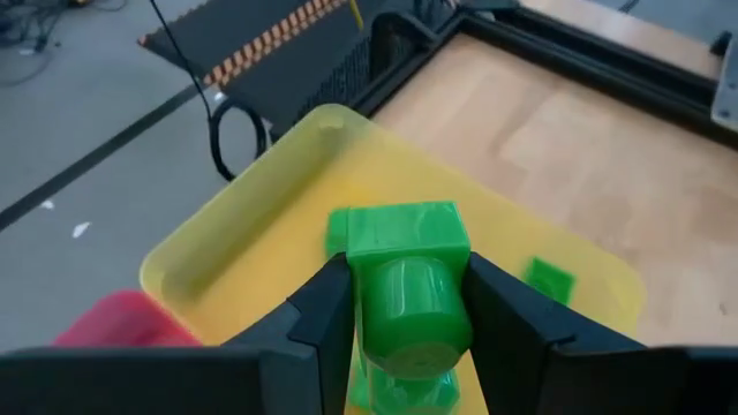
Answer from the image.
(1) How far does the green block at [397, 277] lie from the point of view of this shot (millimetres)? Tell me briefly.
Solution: In this image, the depth of the green block at [397, 277] is roughly 89 millimeters.
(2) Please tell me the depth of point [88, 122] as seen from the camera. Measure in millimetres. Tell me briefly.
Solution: Along the camera's viewing axis, point [88, 122] is 1460 millimeters out.
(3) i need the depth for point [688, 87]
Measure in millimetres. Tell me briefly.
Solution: Point [688, 87] appears at a camera distance of 390 millimeters.
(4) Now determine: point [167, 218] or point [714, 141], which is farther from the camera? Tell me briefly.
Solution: Of point [167, 218] and point [714, 141], the more distant from the viewpoint is point [167, 218].
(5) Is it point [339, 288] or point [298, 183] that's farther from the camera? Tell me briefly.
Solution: Out of point [339, 288] and point [298, 183], the one further from the camera is point [298, 183].
